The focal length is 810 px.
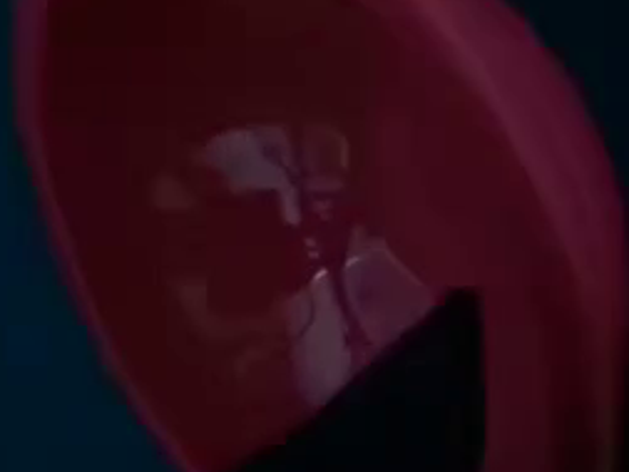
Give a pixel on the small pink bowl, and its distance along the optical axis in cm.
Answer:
[287,177], 12.6 cm

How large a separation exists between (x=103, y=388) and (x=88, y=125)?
0.042 meters

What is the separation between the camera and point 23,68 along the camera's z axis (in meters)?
0.124

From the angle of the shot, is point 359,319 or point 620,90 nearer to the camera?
point 620,90

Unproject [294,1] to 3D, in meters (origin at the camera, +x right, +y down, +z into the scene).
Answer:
(-0.003, -0.033, 0.113)

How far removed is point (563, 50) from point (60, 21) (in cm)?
6.9

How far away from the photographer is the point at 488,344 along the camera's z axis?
10.7 cm

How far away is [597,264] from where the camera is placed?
9.1 cm

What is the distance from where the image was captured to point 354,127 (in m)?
0.120

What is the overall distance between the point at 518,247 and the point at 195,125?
0.054 metres

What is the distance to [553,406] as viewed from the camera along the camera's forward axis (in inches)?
3.83

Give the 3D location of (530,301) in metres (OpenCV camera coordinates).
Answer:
(0.027, 0.008, 0.100)

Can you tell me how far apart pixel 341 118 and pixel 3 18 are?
53 mm

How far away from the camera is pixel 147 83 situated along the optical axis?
4.94 inches

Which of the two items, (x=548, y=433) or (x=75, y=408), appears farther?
(x=75, y=408)

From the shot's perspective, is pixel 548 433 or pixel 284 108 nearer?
pixel 548 433

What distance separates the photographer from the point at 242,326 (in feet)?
0.427

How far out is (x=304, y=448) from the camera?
2.64 inches
